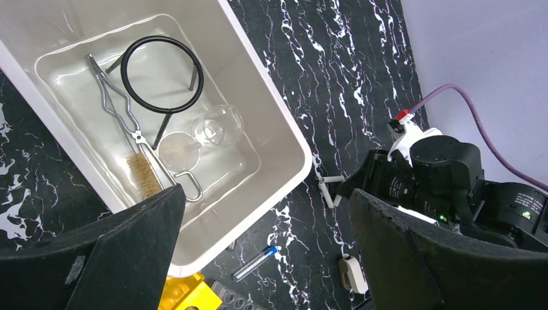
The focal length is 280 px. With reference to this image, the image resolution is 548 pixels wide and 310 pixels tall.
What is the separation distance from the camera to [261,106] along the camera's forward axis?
0.357m

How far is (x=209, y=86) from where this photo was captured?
1.366ft

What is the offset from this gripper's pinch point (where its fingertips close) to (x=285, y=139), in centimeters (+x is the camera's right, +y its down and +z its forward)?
(2.4, -4.1, 20.9)

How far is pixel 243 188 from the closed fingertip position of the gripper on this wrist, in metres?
0.251

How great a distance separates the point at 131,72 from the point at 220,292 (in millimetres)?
338

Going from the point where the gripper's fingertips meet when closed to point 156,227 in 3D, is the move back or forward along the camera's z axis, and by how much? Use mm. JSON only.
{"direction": "back", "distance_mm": 35}

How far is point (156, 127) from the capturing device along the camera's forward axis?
39.8 cm

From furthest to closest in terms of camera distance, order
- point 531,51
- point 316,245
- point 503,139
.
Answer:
point 503,139 > point 531,51 > point 316,245

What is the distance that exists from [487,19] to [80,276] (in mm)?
818

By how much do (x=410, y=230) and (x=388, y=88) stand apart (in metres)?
0.648

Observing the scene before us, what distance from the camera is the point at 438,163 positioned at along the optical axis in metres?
0.322

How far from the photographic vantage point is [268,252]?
464 millimetres

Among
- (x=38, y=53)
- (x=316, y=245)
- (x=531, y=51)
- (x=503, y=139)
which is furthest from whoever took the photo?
(x=503, y=139)

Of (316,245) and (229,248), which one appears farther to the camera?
(316,245)

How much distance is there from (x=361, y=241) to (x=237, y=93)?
0.965ft

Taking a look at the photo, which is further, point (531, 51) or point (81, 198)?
point (531, 51)

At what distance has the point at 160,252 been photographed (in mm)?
118

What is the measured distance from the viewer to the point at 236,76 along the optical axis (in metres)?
0.359

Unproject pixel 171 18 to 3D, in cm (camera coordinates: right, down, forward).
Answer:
(-13.2, -18.9, 37.6)

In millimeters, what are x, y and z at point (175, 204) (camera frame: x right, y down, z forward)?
(-46, 23, 138)

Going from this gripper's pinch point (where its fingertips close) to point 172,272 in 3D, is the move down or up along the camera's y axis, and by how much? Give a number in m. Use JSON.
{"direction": "down", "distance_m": 0.089}

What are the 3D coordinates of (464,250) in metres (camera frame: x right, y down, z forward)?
(0.047, 0.022, 0.066)

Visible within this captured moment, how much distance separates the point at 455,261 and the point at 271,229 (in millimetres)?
427

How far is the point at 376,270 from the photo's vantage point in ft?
0.363

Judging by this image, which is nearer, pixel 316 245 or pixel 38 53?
pixel 38 53

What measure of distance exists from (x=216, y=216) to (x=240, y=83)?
0.173 m

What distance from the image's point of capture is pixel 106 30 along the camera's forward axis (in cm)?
33.5
